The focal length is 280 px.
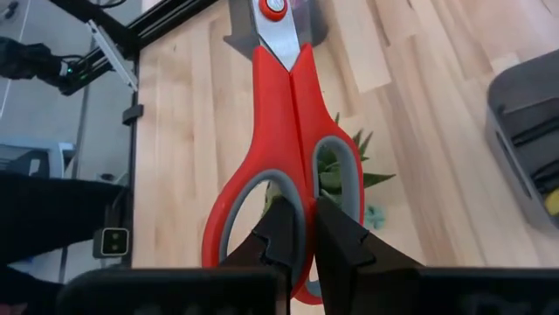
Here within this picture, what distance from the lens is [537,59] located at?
0.696 ft

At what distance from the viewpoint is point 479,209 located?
275 mm

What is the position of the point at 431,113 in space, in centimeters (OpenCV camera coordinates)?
(17.5, -5.2, 31.8)

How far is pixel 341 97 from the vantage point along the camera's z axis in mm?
375

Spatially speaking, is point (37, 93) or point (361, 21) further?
point (37, 93)

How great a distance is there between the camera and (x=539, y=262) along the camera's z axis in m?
0.25

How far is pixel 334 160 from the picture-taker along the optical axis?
0.26m

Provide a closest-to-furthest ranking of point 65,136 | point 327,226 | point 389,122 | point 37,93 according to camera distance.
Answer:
1. point 327,226
2. point 389,122
3. point 65,136
4. point 37,93

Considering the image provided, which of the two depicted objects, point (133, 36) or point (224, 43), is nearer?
point (224, 43)

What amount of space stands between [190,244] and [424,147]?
0.34 metres

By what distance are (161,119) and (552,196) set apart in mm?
557

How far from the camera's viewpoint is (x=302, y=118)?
10.2cm

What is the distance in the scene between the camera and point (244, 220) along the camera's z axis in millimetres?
396

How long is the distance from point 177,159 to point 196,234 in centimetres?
13.7

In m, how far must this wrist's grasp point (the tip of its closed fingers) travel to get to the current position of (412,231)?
0.24

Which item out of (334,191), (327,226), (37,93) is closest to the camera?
(327,226)

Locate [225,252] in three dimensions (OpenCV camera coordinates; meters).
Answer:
(-0.016, 0.030, 0.091)

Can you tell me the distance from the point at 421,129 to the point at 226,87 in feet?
1.01

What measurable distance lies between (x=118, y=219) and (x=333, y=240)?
20.27 inches

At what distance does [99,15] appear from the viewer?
55.9 centimetres

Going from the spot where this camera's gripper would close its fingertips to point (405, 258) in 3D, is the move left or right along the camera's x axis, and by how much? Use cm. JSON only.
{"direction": "right", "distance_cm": 1.8}

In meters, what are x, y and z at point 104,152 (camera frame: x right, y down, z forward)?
(-1.268, -0.050, 2.080)

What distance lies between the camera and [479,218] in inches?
10.75

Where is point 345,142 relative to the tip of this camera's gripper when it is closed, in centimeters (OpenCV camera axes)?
(1.7, -2.5, 0.3)

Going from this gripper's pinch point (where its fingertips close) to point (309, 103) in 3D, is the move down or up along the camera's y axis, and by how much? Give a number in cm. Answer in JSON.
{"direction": "up", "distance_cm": 3.9}

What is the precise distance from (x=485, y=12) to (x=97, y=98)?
8.716 ft
